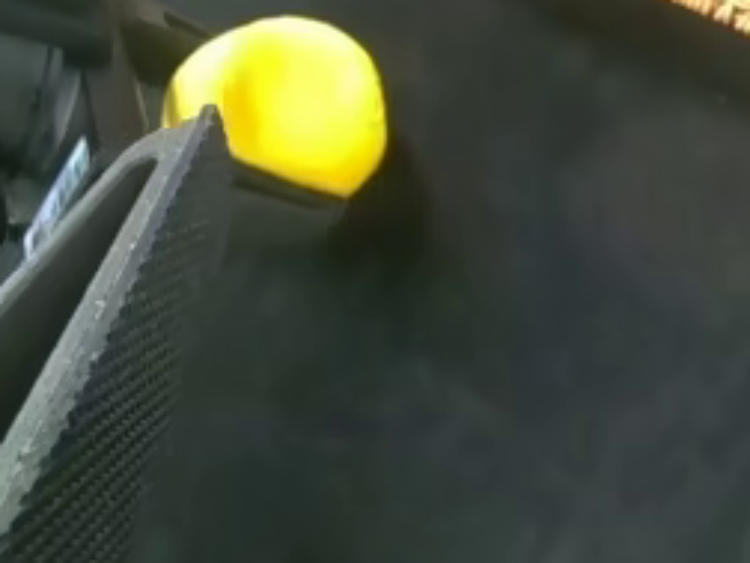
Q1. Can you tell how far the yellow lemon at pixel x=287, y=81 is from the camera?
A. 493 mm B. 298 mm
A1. B

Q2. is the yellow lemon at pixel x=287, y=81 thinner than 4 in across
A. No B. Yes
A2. B

